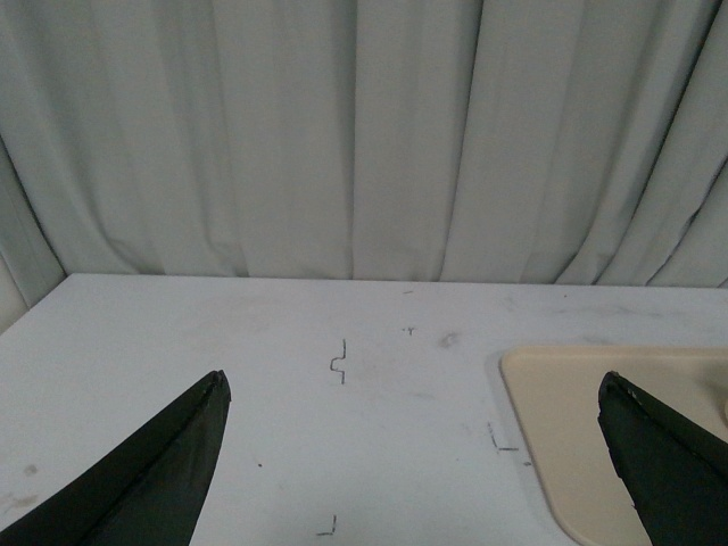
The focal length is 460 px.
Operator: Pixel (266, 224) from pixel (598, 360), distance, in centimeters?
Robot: 41.5
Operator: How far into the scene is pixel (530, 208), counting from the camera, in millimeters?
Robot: 541
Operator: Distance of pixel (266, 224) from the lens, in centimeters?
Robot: 56.6
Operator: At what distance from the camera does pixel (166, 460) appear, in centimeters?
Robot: 7.4
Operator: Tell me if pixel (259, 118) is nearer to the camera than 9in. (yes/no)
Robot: no
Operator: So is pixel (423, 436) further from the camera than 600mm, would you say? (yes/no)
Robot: no
